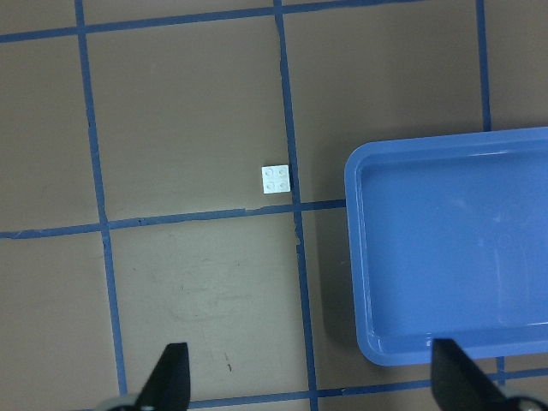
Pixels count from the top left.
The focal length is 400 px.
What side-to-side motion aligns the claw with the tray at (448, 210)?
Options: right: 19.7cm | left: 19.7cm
right: 19.7cm
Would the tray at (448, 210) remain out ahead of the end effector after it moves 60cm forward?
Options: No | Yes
No
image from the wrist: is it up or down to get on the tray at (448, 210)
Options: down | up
up
